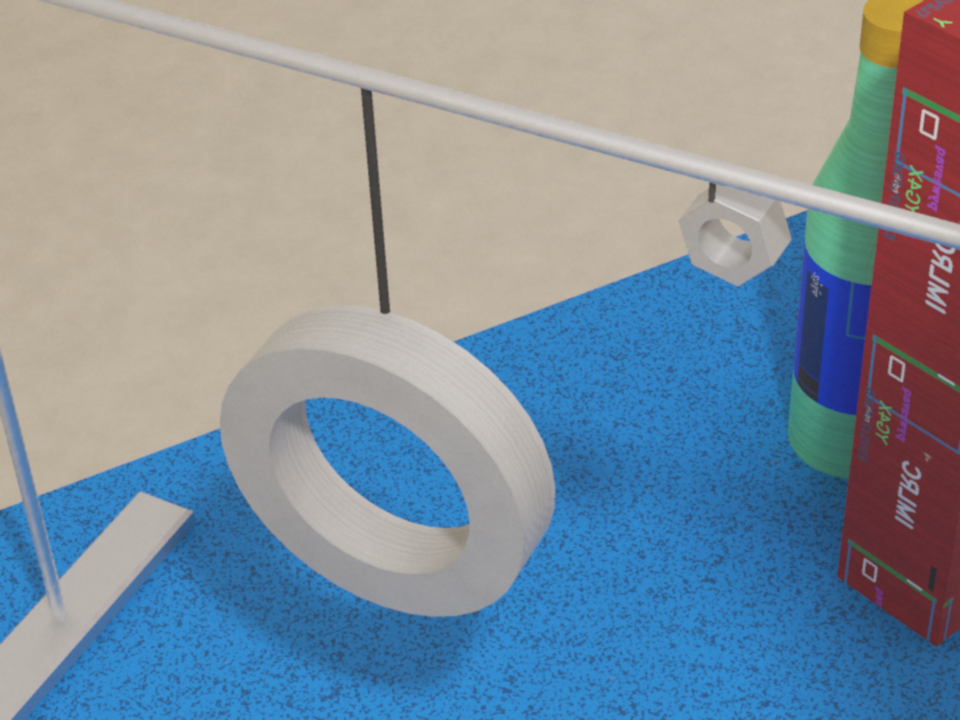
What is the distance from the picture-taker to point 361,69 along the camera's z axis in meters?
0.588

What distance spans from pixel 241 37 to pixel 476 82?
2182 millimetres

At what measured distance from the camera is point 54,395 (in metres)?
2.305

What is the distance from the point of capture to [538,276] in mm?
2439

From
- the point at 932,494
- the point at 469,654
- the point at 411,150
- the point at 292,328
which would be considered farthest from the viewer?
the point at 411,150

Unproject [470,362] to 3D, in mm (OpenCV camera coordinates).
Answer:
(-3, 1, 640)

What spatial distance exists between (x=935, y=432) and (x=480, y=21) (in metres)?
2.166

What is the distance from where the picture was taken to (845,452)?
92.2 centimetres

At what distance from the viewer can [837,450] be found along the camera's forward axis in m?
0.923

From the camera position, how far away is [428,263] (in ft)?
8.089

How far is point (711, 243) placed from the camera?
22.47 inches

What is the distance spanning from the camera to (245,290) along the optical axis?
95.99 inches

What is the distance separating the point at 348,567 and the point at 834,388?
291mm

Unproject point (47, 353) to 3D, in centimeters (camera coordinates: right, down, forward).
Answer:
(-50.7, -0.8, 236.2)

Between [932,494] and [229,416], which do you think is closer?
[229,416]

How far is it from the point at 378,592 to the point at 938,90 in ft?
0.860

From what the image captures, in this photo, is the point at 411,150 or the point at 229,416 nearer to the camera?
the point at 229,416
